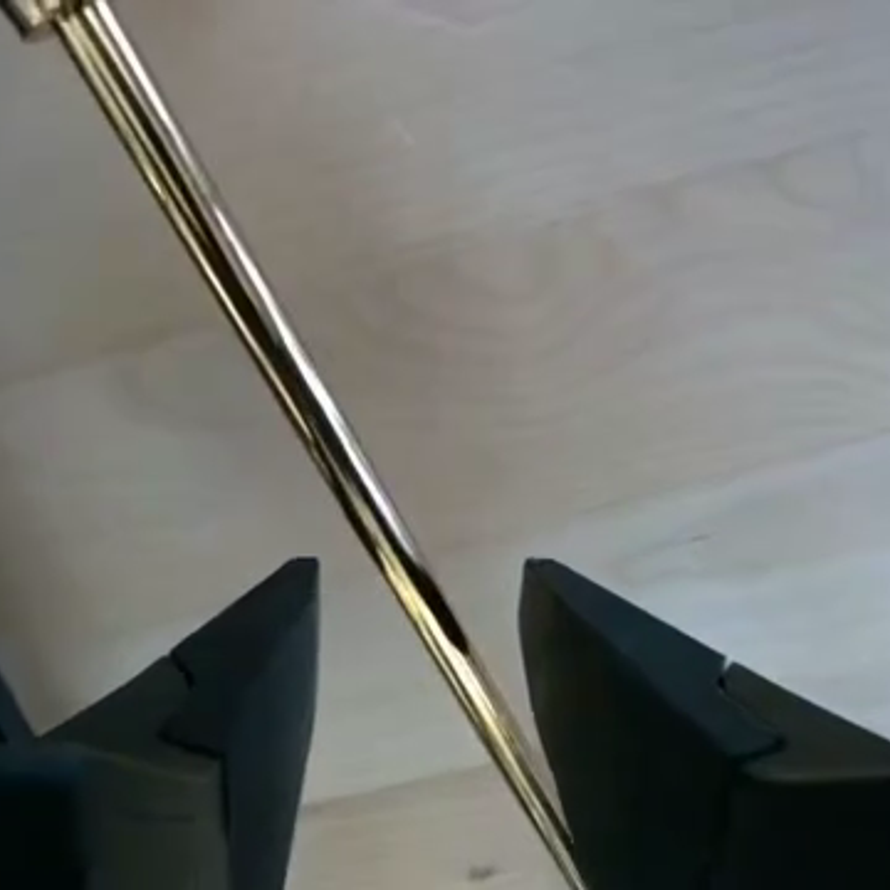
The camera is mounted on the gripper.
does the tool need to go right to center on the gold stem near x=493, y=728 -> Yes
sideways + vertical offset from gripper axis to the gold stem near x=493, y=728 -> Right: 1.7 cm, down: 4.1 cm
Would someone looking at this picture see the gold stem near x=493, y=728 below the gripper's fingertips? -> Yes
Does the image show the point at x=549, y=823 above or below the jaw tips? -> Below
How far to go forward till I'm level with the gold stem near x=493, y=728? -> 2.2 cm
